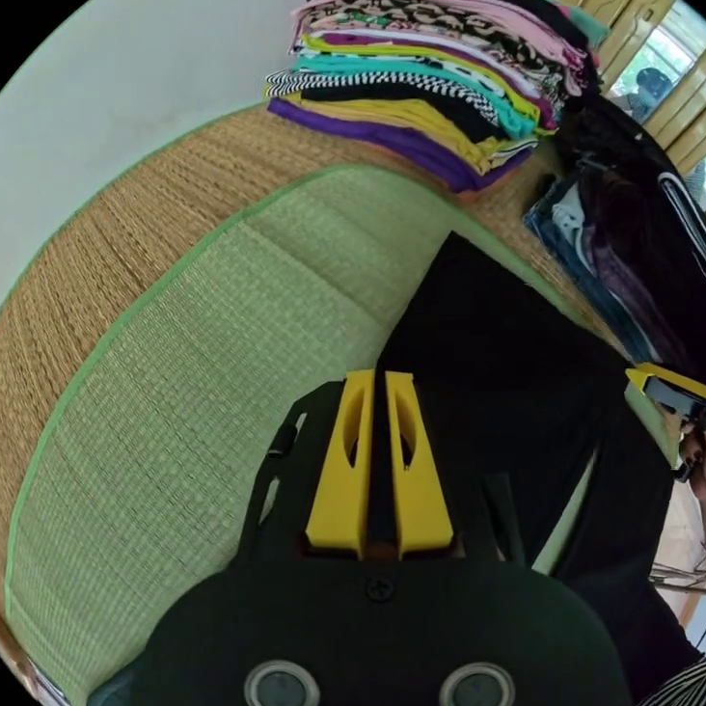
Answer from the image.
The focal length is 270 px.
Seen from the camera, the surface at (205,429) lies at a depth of 217 millimeters.
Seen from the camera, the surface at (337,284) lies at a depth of 291 millimeters.
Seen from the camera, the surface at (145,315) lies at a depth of 252 millimeters.
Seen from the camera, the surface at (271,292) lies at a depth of 278 millimeters.
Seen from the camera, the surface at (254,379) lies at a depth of 240 millimeters.
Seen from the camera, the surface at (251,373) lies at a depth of 242 millimeters.
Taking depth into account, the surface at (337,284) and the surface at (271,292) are 70 millimeters apart.
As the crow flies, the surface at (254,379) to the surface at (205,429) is 63 millimeters.
